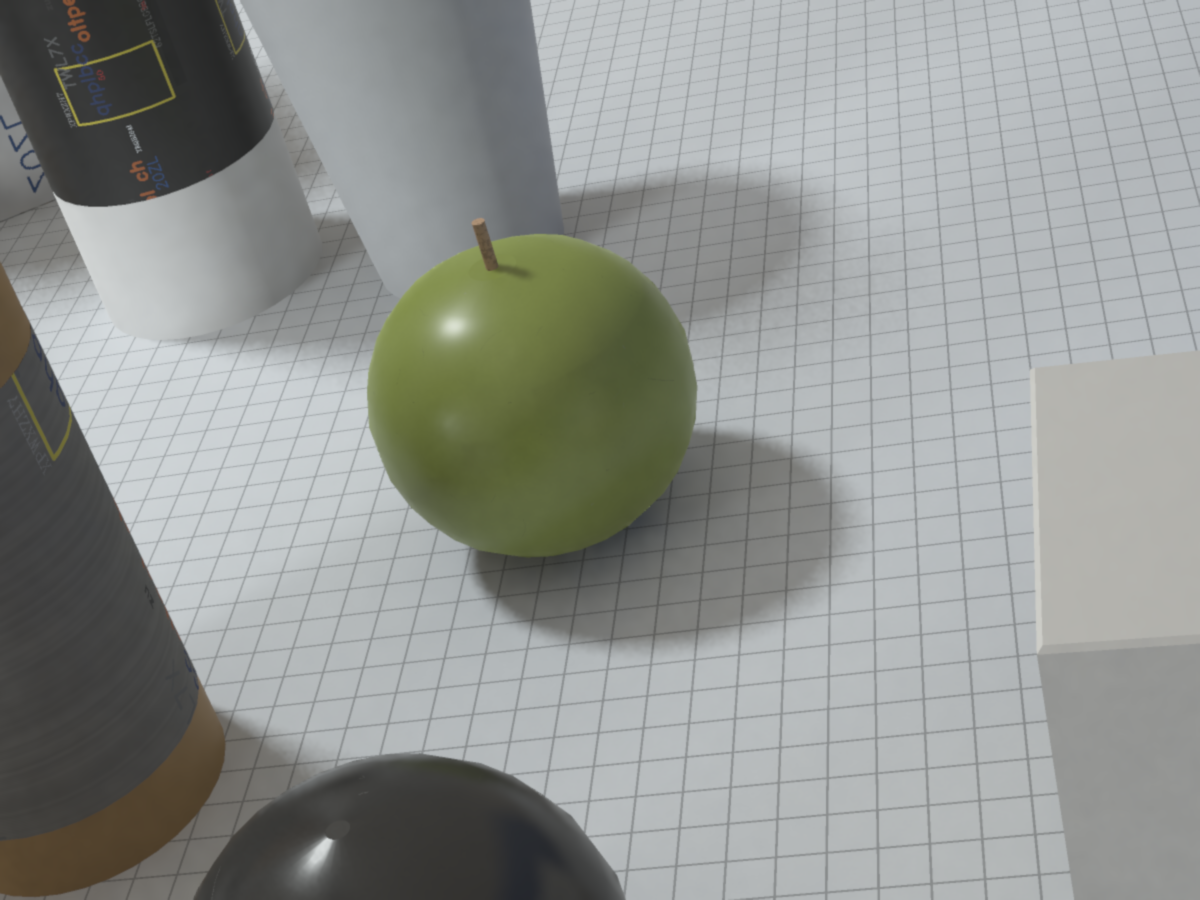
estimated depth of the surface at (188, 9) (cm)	48.0
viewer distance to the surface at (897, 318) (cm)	44.7
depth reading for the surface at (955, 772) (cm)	33.4
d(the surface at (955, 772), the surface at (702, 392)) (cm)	13.2
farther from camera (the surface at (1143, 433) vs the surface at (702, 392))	surface at (702, 392)
